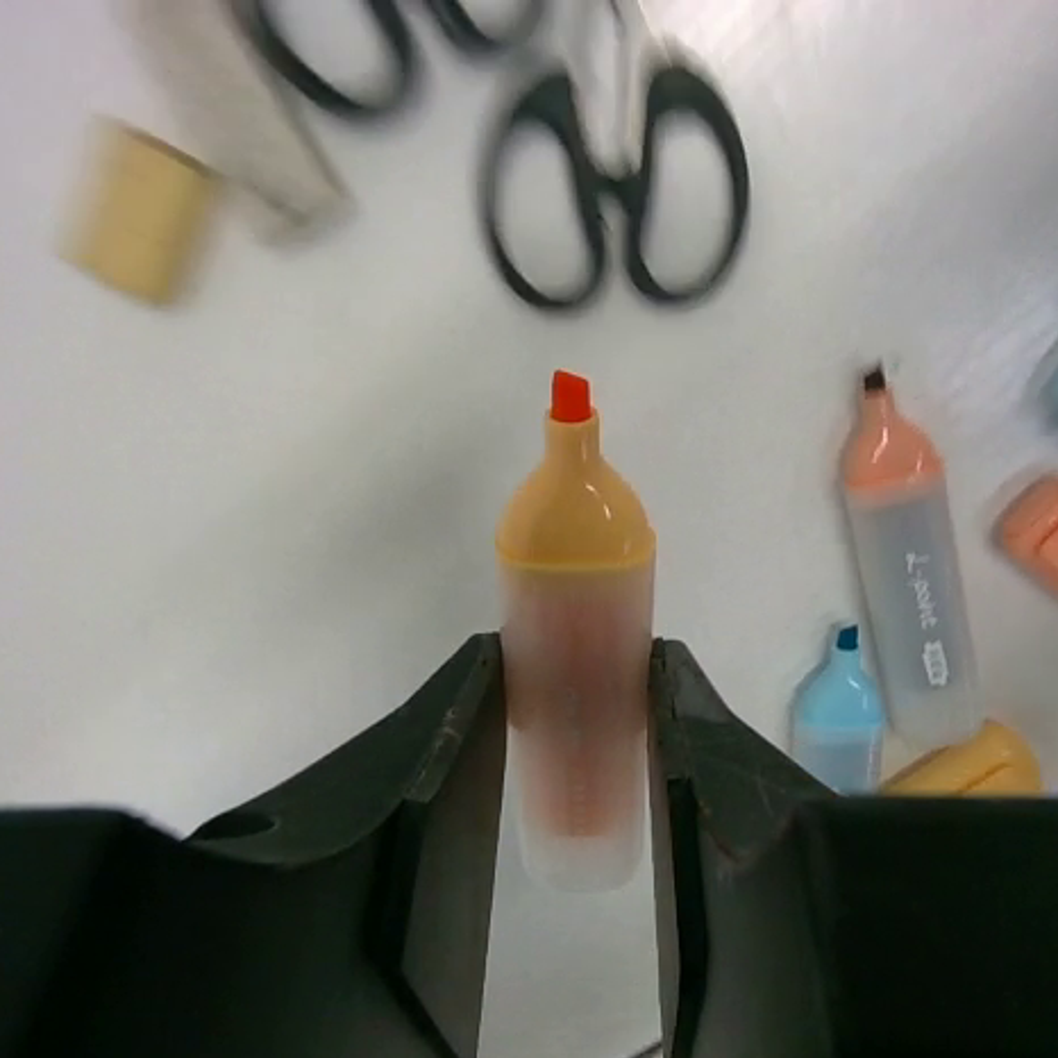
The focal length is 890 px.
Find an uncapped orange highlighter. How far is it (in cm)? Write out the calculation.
Position in the image: (575, 548)
Edge pixels: (502, 631), (650, 631)
Size in the image = 650 - 502 = 148 px
Real size ≈ 2.3 cm
Depth = focal length × real size / size in the image = 890 × 2.3 / 148 = 13.8 cm
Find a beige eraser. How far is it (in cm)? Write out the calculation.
Position in the image: (139, 210)
Edge pixels: (114, 289), (168, 147)
Size in the image = √((168 - 114)² + (289 - 147)²) = 152 px
Real size ≈ 3.5 cm
Depth = focal length × real size / size in the image = 890 × 3.5 / 152 = 20.5 cm
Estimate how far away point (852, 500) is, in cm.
21.4
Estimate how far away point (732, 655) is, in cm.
23.9
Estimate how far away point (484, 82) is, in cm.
18.9
